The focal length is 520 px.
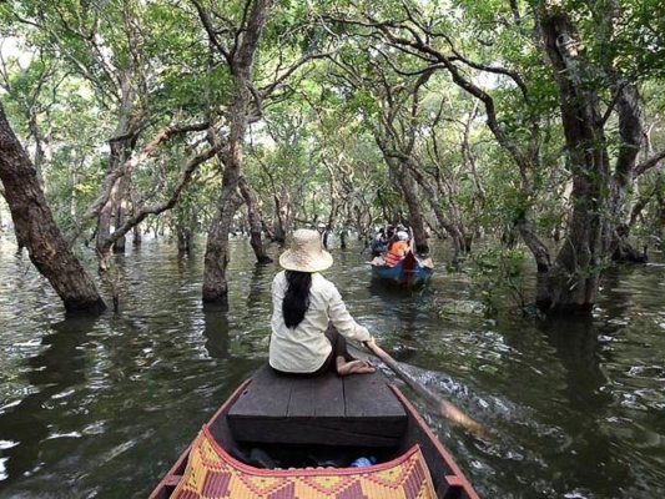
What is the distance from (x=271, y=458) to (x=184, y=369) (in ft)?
11.1

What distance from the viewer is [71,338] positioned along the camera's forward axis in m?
7.95

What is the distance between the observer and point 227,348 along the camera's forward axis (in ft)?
24.8

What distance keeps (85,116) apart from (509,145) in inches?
883

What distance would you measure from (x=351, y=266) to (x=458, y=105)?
10.4 m

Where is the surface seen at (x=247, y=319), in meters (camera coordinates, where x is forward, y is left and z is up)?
(9.51, 1.55, -1.28)

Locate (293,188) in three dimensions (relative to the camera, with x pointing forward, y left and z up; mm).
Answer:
(36185, 2688, 4186)

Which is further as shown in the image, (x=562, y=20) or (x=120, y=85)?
(x=120, y=85)

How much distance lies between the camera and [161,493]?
2.54 meters

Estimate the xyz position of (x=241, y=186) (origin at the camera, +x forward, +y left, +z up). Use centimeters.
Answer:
(1852, 324, 224)

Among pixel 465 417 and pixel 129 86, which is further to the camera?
pixel 129 86

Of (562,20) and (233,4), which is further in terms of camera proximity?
(233,4)

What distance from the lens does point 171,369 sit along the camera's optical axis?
21.5 feet

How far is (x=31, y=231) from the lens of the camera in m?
7.58

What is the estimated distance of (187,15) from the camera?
13083mm

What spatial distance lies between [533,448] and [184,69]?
12.8 m

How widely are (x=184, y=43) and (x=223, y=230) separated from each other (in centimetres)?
641

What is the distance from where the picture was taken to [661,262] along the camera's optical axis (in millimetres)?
17951

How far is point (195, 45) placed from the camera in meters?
13.4

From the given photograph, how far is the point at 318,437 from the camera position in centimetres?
349

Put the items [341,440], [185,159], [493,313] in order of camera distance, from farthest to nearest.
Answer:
[185,159]
[493,313]
[341,440]

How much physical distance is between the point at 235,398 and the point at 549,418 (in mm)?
3064

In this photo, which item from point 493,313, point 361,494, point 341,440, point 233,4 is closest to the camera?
point 361,494
